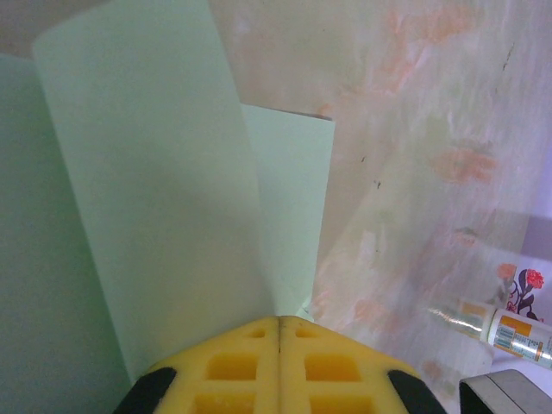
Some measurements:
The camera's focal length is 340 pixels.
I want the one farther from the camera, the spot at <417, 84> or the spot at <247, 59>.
the spot at <417, 84>

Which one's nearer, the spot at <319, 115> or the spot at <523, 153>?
the spot at <319, 115>

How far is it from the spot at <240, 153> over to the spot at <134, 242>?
about 29 mm

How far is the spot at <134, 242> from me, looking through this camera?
about 61 mm

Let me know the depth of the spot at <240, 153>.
about 75 mm

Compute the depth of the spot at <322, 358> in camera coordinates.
about 71 mm

